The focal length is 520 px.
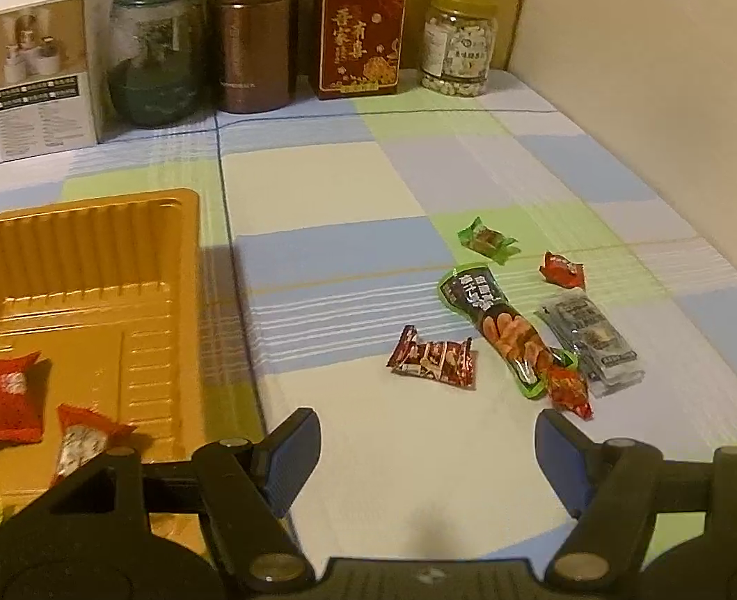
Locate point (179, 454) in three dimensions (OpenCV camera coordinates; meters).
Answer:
(-0.109, 0.087, 0.273)

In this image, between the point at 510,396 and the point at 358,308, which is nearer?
the point at 510,396

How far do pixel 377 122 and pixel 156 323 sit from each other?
36.5 cm

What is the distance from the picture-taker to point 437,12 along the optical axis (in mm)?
607

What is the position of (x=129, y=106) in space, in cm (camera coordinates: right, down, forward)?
(-28.6, -22.3, 53.5)

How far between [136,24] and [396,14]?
1.026 ft

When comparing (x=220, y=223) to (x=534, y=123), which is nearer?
(x=220, y=223)

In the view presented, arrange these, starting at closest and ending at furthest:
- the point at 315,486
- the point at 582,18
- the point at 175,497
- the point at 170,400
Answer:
the point at 175,497 → the point at 315,486 → the point at 170,400 → the point at 582,18

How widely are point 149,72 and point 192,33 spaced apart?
6.6cm

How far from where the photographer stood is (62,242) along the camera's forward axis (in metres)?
0.342

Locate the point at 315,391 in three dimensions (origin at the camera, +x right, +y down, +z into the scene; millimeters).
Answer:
(-34, 57, 320)

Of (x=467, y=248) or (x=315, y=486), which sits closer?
(x=315, y=486)

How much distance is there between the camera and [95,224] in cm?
34.5

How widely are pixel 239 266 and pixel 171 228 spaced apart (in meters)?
0.064

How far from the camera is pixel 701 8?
0.398 m

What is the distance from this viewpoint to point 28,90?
1.475 feet

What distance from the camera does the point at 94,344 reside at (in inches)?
13.00

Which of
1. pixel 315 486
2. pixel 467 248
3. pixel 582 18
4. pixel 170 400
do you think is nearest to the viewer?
pixel 315 486

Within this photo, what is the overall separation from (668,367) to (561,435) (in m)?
0.293

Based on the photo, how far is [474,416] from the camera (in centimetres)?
31.1

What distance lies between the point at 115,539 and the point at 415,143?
0.545m

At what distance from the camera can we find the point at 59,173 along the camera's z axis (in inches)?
18.98

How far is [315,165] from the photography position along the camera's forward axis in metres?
0.512
